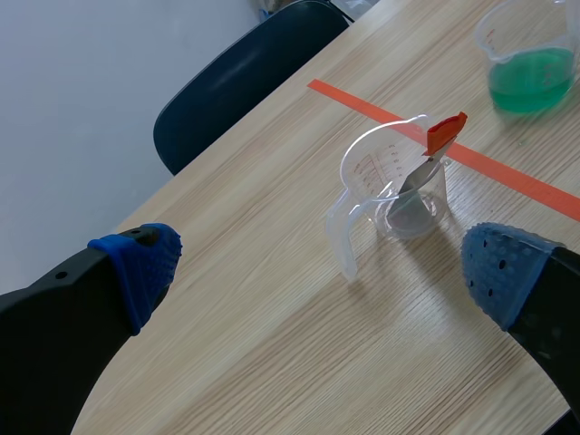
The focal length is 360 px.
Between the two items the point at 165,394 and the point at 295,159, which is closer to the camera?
the point at 165,394

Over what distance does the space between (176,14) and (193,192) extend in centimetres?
100.8

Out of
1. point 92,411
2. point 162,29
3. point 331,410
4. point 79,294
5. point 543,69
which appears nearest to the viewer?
point 79,294

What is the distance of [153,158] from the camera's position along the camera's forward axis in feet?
3.233

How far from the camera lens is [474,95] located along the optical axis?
0.418 metres

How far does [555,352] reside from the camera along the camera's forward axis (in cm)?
7.8

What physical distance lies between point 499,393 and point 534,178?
196mm

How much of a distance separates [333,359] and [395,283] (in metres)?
0.090

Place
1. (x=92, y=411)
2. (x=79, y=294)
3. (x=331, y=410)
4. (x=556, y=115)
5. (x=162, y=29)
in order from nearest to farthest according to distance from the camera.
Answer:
(x=79, y=294)
(x=331, y=410)
(x=556, y=115)
(x=92, y=411)
(x=162, y=29)

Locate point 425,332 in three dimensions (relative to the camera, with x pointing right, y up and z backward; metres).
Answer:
(0.112, -0.090, -0.297)

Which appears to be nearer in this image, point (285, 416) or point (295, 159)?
point (285, 416)

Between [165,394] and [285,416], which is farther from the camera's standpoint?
[165,394]

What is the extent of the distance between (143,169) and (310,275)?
0.725m

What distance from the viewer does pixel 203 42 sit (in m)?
1.385

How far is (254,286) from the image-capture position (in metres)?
0.412

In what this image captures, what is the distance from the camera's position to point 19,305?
0.205 ft

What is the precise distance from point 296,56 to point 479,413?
631 mm

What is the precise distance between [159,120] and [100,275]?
62.9 centimetres

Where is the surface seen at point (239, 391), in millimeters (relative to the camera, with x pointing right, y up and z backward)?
(-51, -163, -346)

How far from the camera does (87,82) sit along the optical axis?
84.8 centimetres

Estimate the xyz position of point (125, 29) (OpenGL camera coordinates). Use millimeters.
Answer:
(-480, 563, -1012)

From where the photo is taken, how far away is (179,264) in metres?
0.496

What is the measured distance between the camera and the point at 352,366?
1.016 ft
